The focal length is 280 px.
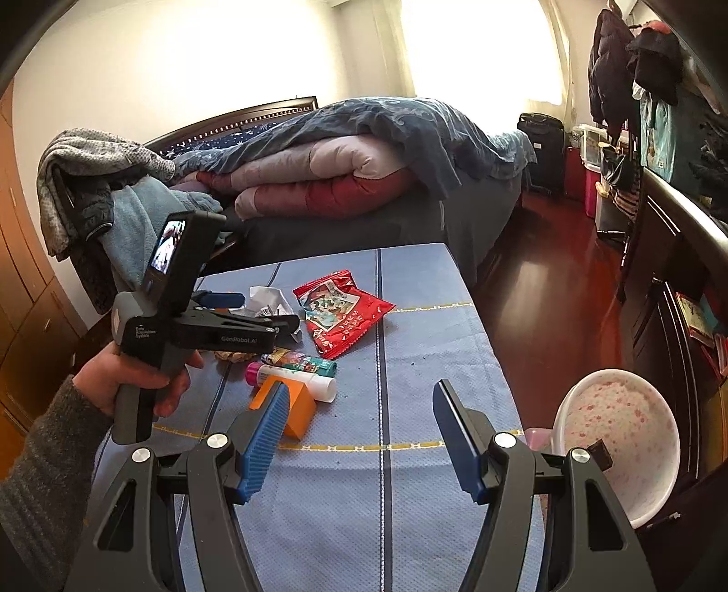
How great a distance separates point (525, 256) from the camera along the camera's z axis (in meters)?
1.259

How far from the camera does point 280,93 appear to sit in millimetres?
2015

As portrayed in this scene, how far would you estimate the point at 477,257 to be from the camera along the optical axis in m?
0.907

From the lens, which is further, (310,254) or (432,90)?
(432,90)

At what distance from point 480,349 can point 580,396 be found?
0.202 meters

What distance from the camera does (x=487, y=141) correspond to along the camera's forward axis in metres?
0.699

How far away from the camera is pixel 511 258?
4.147 ft

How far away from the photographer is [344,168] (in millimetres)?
462

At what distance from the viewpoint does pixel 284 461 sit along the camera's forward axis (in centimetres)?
18.9

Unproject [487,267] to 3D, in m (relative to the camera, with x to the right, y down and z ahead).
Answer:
(0.614, -0.223, 1.228)

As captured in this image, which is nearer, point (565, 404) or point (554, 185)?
point (565, 404)

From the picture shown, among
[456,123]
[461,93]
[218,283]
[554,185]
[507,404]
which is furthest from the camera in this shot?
[461,93]

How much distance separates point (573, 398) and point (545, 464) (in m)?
0.284

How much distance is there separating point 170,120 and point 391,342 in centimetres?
241.3

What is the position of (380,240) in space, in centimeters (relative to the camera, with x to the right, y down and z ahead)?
(3.8, -13.8, 51.8)

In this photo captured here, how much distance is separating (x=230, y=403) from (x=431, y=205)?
0.475 m

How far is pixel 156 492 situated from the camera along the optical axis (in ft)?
0.164
